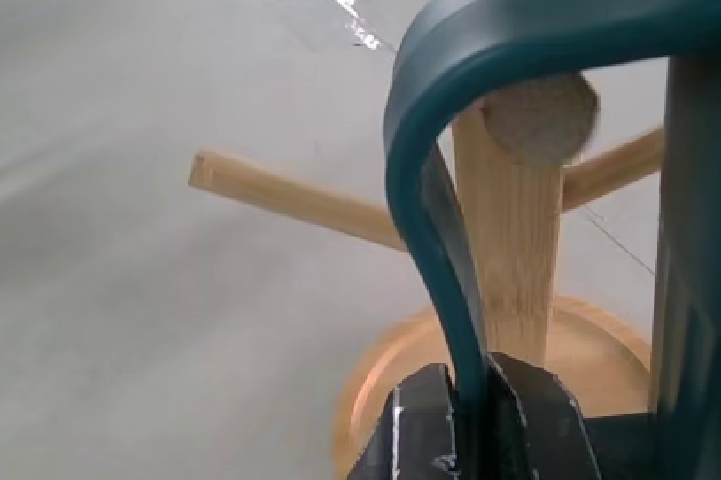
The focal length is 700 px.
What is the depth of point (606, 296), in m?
0.276
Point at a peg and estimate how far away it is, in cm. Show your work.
Pixel: (539, 117)
Endpoints: (489, 134), (597, 111)
Size in the image = √((597 - 489)² + (134 - 111)²) = 110 px
True size ≈ 1.3 cm
Depth = focal length × true size / size in the image = 700 × 1.3 / 110 = 8.3 cm
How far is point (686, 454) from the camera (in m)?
0.087
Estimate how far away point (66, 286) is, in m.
0.314
